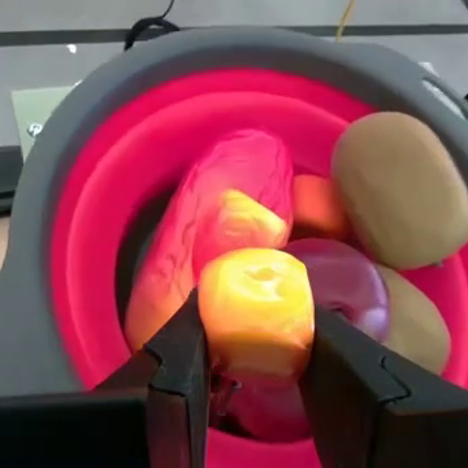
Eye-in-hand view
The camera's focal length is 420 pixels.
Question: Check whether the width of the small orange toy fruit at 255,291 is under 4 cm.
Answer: yes

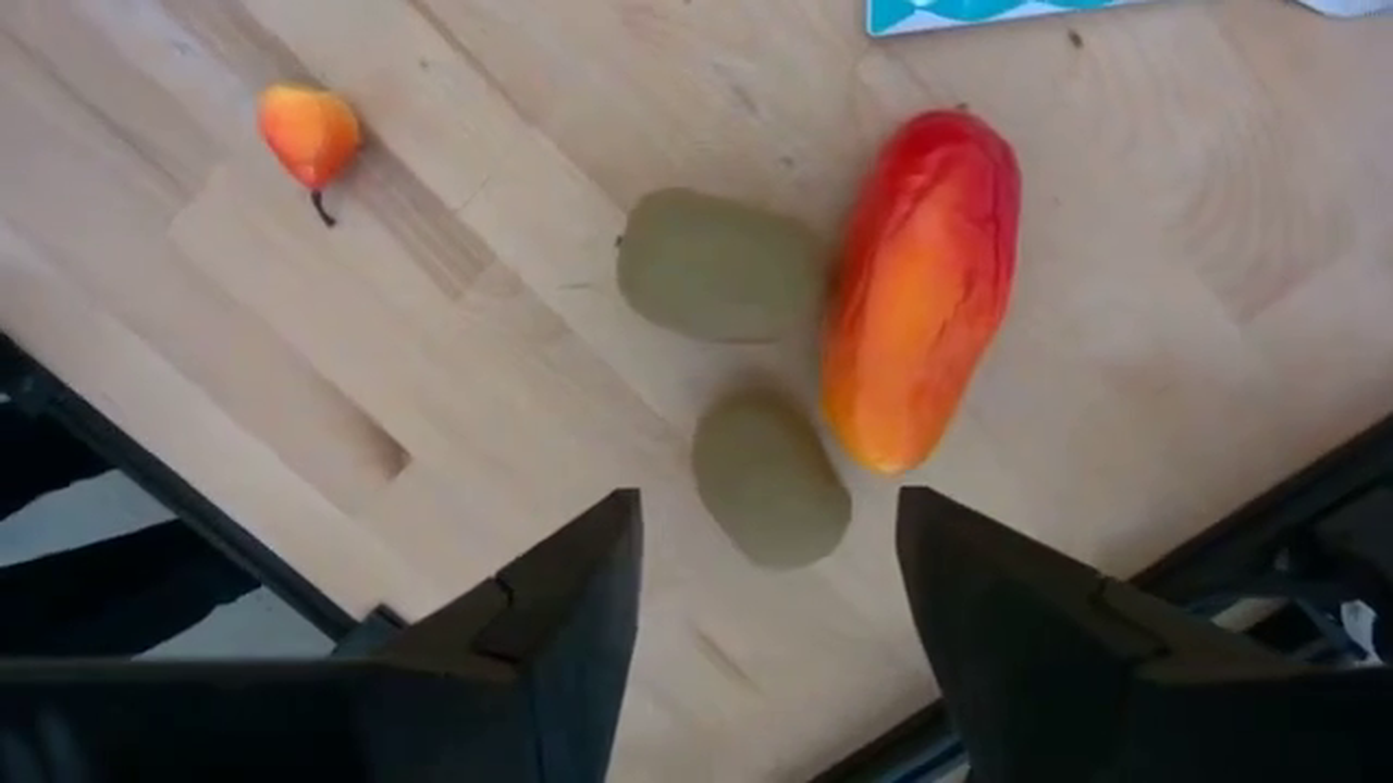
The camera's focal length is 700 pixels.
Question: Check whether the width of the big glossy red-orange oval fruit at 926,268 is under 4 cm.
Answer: no

